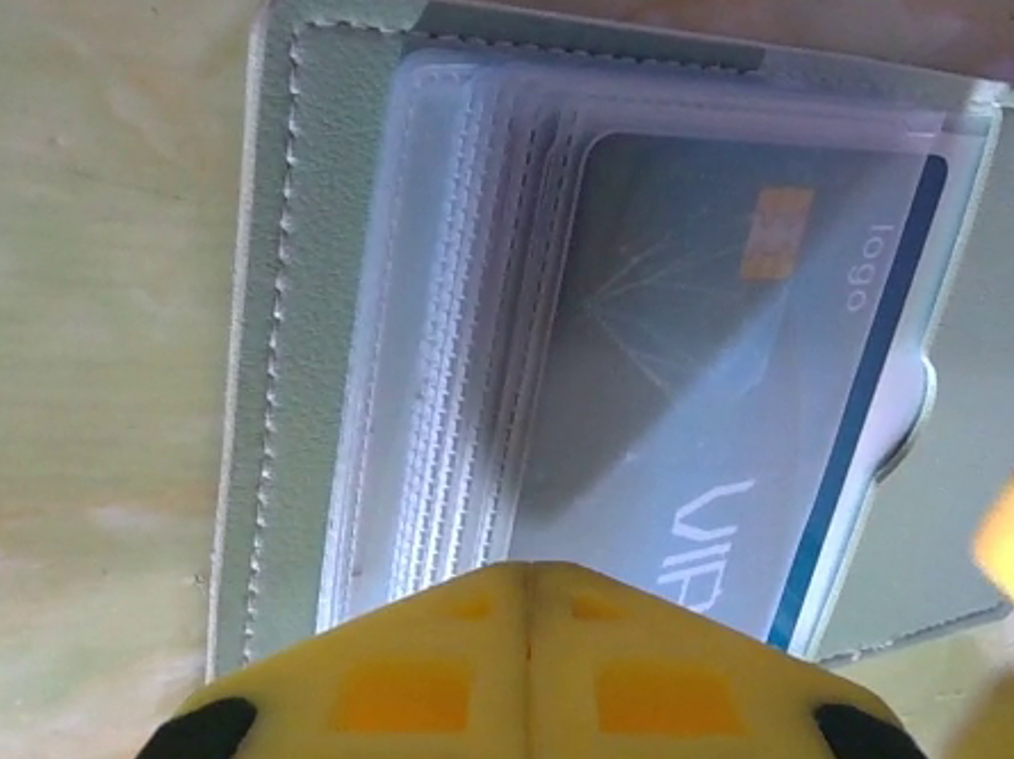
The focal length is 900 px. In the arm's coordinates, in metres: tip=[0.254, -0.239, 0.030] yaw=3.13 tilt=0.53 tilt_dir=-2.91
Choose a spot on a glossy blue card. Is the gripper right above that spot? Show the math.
Glossy blue card: at (702, 390)
Spot straight below the gripper: (512, 534)
Gap right in the picture ≈ 0.025 m
Gap up in the picture ≈ 0.011 m
Picture right, in the arm's axes = (cos(yaw), sin(yaw)) = (cos(3.13), sin(3.13)) = (-1.000, 0.012)
Picture up, in the arm's axes = (-sin(yaw), cos(yaw)) = (-0.012, -1.000)
Move = gap right × picture right + gap up × picture up = 0.025 × (-1.000, 0.012) + 0.011 × (-0.012, -1.000) = (-0.025, -0.011) m
Target = tip + move = (0.254, -0.239) + (-0.025, -0.011) = (0.229, -0.250) m
Distance to move = √((-0.025)² + (-0.011)²) = 0.027 m
Lined up (within 0.02 m)? 0.027 ≥ 0.02, so no
